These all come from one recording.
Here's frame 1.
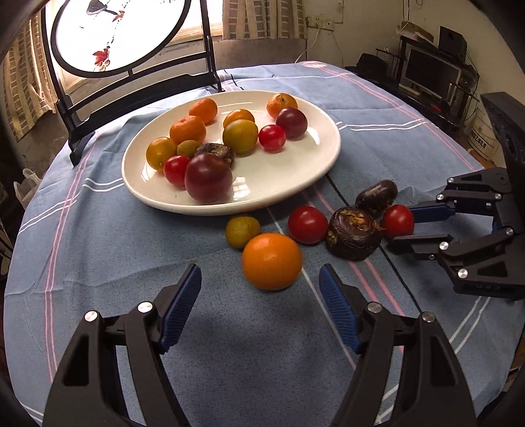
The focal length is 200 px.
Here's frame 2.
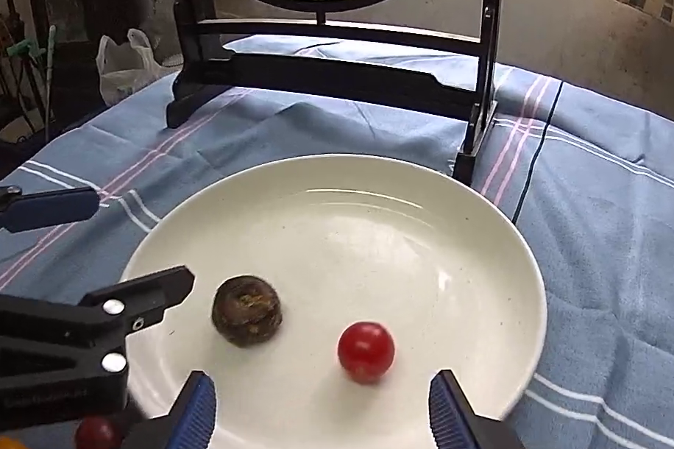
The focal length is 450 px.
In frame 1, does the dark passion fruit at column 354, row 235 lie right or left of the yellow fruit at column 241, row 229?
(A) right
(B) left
(A) right
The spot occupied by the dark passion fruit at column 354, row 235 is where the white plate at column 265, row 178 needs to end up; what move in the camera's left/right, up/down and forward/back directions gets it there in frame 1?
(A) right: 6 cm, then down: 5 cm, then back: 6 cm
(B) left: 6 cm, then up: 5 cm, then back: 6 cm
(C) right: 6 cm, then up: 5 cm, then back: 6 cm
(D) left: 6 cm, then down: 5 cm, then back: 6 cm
(A) right: 6 cm, then down: 5 cm, then back: 6 cm
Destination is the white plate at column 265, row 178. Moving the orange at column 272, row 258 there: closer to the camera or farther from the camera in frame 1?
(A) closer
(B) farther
(B) farther
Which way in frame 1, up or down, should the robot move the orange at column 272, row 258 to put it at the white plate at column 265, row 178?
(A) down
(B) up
(B) up
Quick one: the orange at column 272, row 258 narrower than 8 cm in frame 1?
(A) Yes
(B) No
(A) Yes
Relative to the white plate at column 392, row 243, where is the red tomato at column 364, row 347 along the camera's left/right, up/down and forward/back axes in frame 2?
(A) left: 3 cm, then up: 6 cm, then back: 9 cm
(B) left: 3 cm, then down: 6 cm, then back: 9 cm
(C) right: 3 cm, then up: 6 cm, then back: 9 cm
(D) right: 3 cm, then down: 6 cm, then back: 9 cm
(B) left: 3 cm, then down: 6 cm, then back: 9 cm
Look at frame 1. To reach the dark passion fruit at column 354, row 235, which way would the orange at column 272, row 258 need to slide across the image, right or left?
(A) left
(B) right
(B) right
